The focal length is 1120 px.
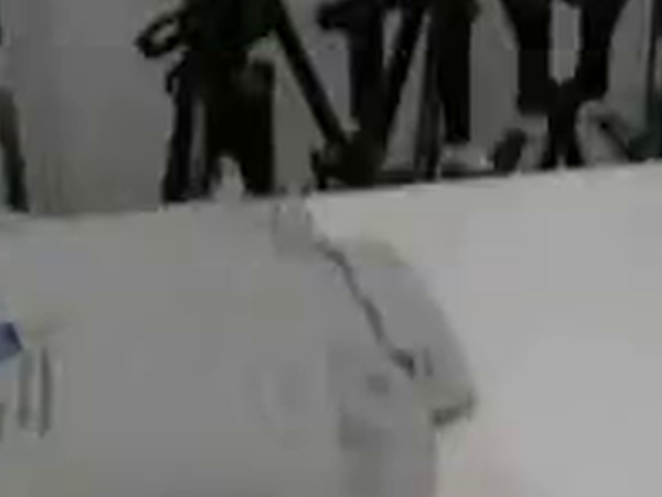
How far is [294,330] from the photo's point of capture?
0.530m

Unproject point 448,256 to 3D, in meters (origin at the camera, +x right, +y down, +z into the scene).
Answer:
(0.065, 0.006, 0.638)

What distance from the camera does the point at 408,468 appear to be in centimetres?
40.0

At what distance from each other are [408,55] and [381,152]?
11.7 cm

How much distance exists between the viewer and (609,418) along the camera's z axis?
0.446 metres

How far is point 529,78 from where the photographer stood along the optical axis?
1.442 m

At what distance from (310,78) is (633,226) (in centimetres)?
68.3

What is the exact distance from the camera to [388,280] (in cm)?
59.1

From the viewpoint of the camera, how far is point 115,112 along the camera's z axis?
1.584 meters

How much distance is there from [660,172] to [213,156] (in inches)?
22.49

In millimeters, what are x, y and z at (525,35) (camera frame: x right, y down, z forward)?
(232, -251, 1407)

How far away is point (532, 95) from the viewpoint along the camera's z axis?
57.36 inches

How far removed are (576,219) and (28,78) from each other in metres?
1.004

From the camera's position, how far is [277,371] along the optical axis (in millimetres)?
490

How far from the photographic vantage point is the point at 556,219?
688 millimetres

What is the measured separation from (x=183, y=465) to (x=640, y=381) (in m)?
0.198

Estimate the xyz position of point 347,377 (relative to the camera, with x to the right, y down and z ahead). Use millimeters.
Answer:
(7, 56, 476)
